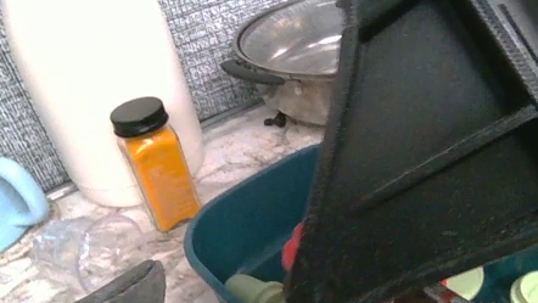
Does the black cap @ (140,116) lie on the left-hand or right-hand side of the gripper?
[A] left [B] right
A
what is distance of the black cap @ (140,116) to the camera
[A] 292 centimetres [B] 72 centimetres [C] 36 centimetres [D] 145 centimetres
C
